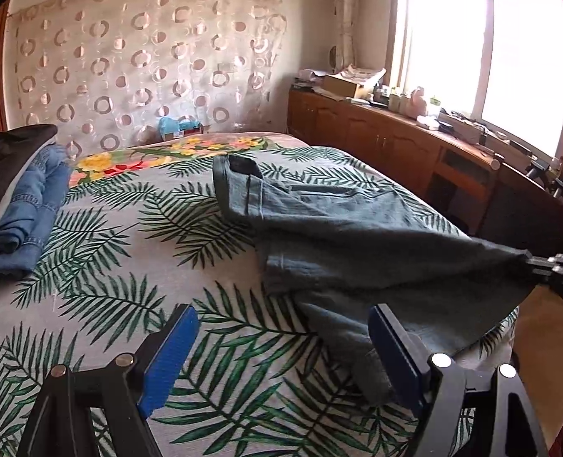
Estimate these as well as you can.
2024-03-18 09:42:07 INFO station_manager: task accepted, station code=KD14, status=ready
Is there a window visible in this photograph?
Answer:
Yes, there is.
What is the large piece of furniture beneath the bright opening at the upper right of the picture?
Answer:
It is a brown wooden cabinet with items placed along its top.
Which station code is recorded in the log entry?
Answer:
KD14
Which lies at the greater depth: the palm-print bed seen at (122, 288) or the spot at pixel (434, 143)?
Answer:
The spot at pixel (434, 143).
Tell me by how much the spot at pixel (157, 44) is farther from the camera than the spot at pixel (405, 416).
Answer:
125.1 centimeters.
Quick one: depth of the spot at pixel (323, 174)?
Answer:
41.1 centimeters.
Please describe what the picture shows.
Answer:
The picture shows a grey garment being pulled at one end by a gripper on a bed with a leaf-patterned sheet, with folded clothes to the left, a circle-patterned curtain behind and a wooden cabinet by a window.
